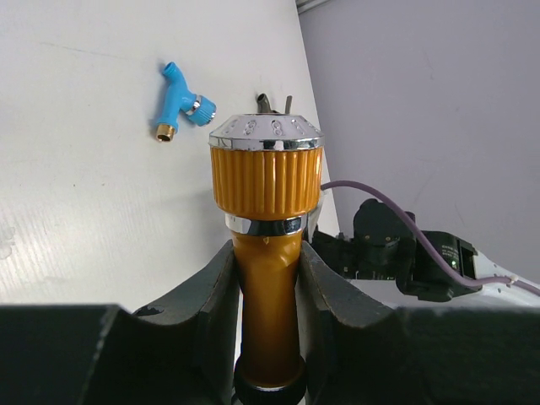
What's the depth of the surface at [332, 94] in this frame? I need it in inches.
36.5 inches
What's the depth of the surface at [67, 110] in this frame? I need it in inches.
12.7 inches
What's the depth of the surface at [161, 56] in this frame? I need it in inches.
17.1 inches
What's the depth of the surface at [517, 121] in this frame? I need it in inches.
29.1 inches
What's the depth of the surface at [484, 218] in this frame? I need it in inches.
32.0 inches
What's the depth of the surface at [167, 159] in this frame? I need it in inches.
16.7 inches
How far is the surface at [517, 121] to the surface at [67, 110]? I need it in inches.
34.2 inches
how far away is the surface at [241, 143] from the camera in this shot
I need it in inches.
4.0 inches
